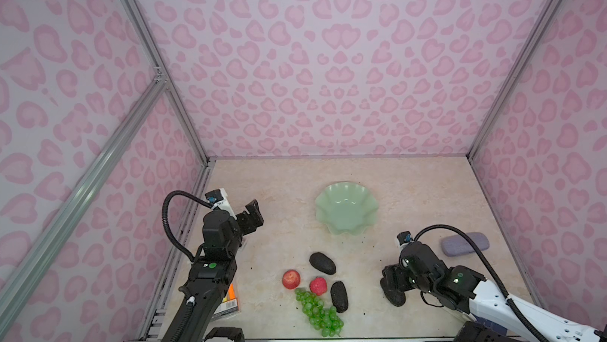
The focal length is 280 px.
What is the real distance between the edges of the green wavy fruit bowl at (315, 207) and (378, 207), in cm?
22.9
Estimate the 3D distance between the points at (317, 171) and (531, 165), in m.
0.763
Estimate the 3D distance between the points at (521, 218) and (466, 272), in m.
0.563
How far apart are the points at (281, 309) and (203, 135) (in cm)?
77.1
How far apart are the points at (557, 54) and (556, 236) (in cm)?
53.5
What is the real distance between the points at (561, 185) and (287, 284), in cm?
85.6
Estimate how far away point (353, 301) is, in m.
0.845
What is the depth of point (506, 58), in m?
0.937
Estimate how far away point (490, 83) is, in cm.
100.5
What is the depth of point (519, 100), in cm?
97.6
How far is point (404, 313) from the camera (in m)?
0.824
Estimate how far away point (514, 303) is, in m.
0.504
